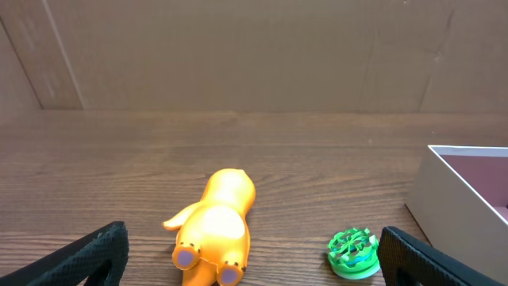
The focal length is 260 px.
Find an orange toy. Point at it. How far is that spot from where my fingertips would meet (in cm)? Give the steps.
Where the fingertips would meet: pixel (252, 235), depth ≈ 9.5 cm
Orange toy: pixel (210, 253), depth ≈ 21.7 cm
Forward = object depth - fingertip depth = 21.7 - 9.5 = 12.2 cm
Right of the fingertips ≈ -3.7 cm
Down from the fingertips ≈ 5.9 cm
Distance = sqrt(forward^2 + right^2 + down^2) = sqrt(12.2^2 + (-3.7)^2 + 5.9^2) = 14.0 cm
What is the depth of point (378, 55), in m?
0.546
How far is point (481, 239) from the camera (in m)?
0.221
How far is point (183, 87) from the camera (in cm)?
59.0
